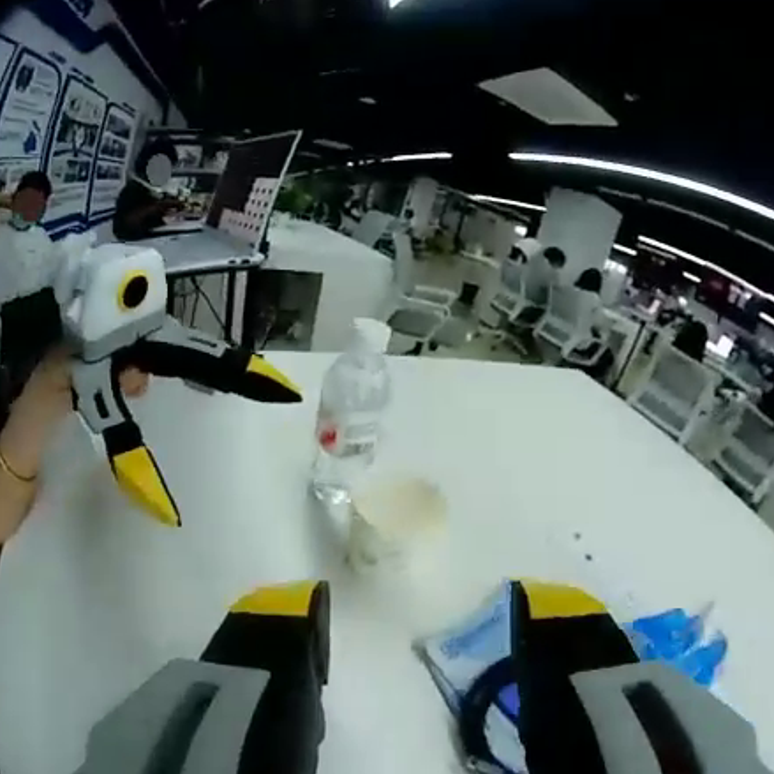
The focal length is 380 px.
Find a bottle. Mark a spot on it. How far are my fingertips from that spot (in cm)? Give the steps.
Where the fingertips would meet: pixel (442, 572), depth ≈ 12.8 cm
Bottle: pixel (357, 383), depth ≈ 29.7 cm
Forward = object depth - fingertip depth = 29.7 - 12.8 = 16.9 cm
Right of the fingertips ≈ -5.5 cm
Down from the fingertips ≈ -8.4 cm
Distance = √(forward² + right² + down²) = √(16.9² + (-5.5)² + (-8.4)²) = 19.7 cm
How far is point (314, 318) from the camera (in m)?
2.051
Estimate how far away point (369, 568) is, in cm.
28.3
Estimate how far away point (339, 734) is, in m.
0.176
